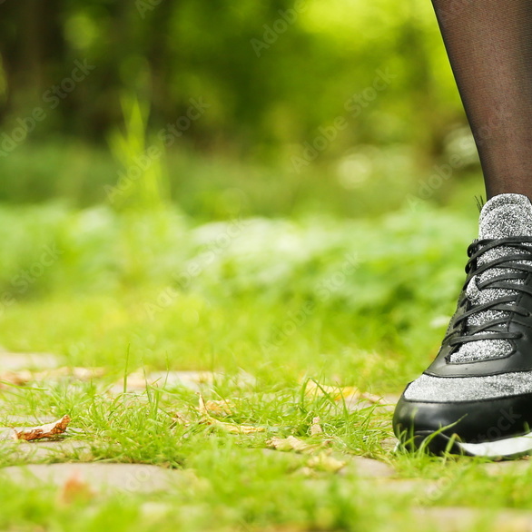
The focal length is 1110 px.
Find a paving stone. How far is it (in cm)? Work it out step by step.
Location: (102, 475)
Opposite edges: (0, 471), (189, 480)
Size in the image = sqrt((189 - 0)^2 + (480 - 471)^2) = 189 px
Real size: about 11.4 cm
Distance = focal length * real size / size in the image = 1110 * 11.4 / 189 = 67.0 cm
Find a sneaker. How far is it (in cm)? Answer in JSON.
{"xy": [524, 334], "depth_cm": 73.7}
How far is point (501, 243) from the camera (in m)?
0.759
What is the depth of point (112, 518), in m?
0.569
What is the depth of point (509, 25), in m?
0.757
